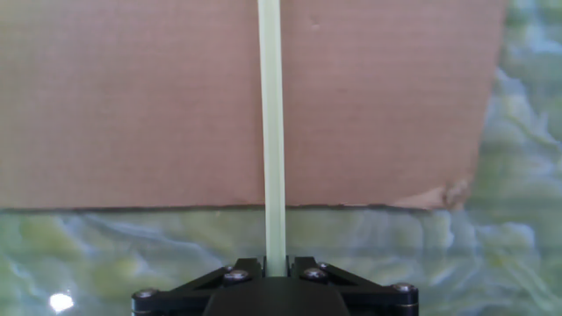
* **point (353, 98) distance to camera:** 0.222 m
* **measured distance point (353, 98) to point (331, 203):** 0.066 m
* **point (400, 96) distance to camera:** 0.223 m
